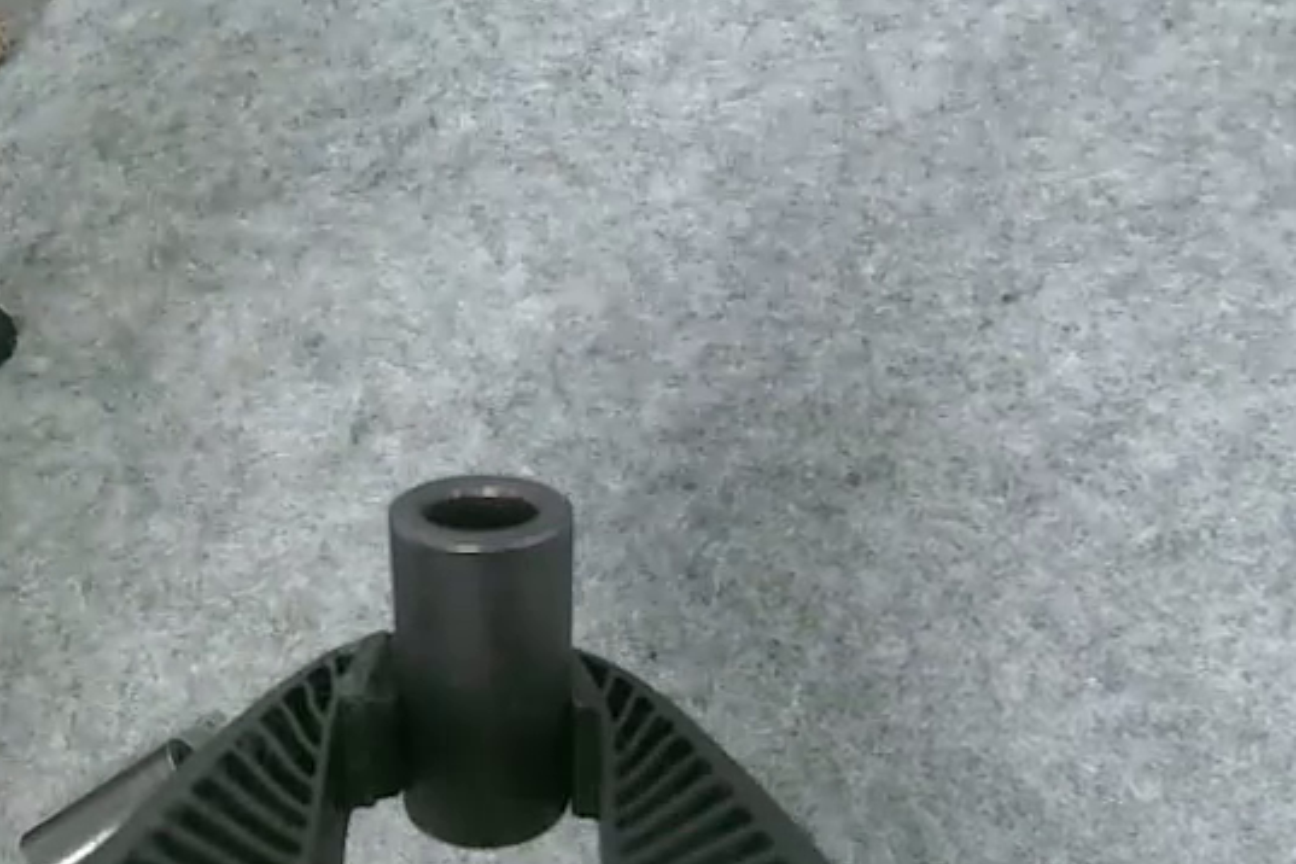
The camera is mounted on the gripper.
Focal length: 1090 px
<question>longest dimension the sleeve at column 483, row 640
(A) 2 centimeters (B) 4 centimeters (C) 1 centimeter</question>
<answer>(B)</answer>
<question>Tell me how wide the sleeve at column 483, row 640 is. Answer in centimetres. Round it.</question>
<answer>2 centimeters</answer>
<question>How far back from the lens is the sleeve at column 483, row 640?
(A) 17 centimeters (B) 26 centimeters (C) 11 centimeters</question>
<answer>(C)</answer>
